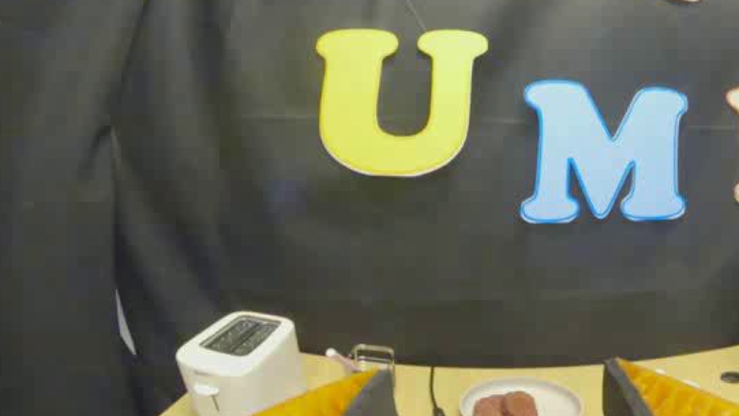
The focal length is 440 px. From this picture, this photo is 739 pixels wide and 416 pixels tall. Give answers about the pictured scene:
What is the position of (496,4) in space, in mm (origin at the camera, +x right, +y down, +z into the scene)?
(250, -490, 804)

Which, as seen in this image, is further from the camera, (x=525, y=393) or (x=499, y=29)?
(x=499, y=29)

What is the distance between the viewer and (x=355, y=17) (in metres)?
0.859

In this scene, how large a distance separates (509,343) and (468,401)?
0.780ft

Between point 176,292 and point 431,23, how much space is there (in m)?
0.902

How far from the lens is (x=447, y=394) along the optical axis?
0.754 meters

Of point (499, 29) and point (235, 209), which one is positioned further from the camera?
point (235, 209)

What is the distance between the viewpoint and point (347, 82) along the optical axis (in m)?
0.870

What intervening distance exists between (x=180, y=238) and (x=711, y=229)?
1.217 meters

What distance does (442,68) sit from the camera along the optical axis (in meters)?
0.827

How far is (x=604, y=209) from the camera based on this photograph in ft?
2.646

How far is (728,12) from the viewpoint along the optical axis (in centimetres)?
67.7

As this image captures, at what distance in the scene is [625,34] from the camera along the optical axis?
2.468 feet

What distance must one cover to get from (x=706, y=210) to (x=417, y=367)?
755 millimetres

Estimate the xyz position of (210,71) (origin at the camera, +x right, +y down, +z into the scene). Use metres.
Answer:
(-0.386, -0.332, 0.924)

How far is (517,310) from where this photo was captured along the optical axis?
87.1cm
